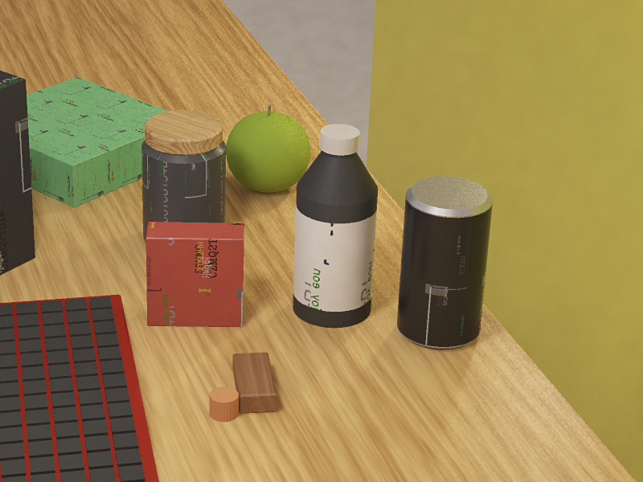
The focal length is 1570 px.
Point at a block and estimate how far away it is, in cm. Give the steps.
Location: (254, 382)
Opposite edges: (236, 385), (272, 379)
Apparent size = √((272 − 236)² + (385 − 379)²) = 36 px
Actual size ≈ 2.7 cm
Depth = focal length × actual size / apparent size = 1570 × 2.7 / 36 = 117.8 cm
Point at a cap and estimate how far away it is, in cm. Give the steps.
Location: (223, 404)
Opposite edges: (223, 386), (223, 421)
Apparent size = 421 − 386 = 35 px
Actual size ≈ 2.5 cm
Depth = focal length × actual size / apparent size = 1570 × 2.5 / 35 = 112.1 cm
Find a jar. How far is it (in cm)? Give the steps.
Location: (183, 169)
Opposite edges: (142, 175), (225, 175)
Apparent size = 225 − 142 = 83 px
Actual size ≈ 6.9 cm
Depth = focal length × actual size / apparent size = 1570 × 6.9 / 83 = 130.5 cm
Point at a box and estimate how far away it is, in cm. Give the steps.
Location: (194, 274)
Opposite edges: (193, 326), (195, 222)
Apparent size = √((195 − 193)² + (326 − 222)²) = 104 px
Actual size ≈ 8.3 cm
Depth = focal length × actual size / apparent size = 1570 × 8.3 / 104 = 125.3 cm
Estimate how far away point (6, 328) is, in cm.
119.2
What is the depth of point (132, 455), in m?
1.054
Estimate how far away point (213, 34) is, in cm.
182.5
